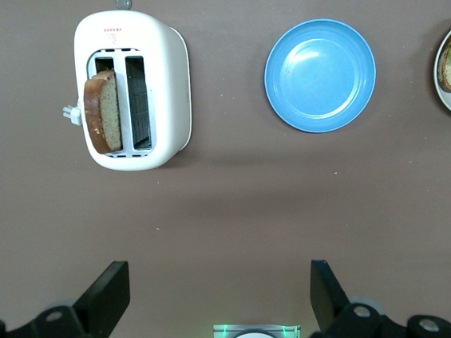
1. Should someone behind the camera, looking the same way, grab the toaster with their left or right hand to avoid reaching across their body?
left
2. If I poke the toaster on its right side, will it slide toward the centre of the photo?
no
